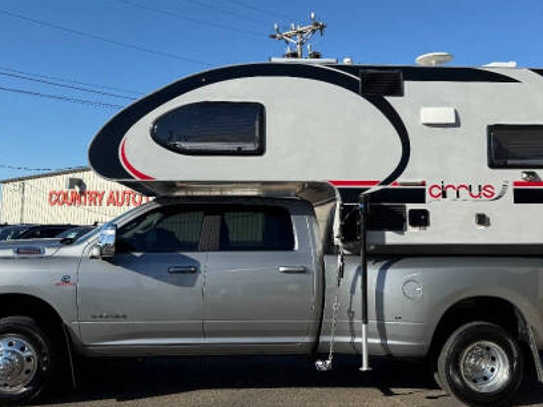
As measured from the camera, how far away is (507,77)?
19.3 ft

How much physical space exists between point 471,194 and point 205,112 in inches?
104

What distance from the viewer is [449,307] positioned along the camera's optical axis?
219 inches

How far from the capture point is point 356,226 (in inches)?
220

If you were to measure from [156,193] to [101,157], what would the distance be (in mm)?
982

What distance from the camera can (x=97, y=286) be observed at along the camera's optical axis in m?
5.47

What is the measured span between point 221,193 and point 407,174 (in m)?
1.84

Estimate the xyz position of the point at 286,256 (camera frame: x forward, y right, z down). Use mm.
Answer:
(5606, 143, 484)

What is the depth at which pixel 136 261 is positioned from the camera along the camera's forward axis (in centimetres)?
554

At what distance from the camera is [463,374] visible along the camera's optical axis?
18.2 feet

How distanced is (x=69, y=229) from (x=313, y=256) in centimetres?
1118

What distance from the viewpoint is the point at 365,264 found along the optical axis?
546 centimetres

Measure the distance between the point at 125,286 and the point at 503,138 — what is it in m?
3.82

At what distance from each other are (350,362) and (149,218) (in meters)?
3.25

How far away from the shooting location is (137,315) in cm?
548

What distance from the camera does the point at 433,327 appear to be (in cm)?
555

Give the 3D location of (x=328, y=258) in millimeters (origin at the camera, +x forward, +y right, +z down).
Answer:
(5642, 528, 513)

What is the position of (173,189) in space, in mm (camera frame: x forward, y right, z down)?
(6140, -982, -143)
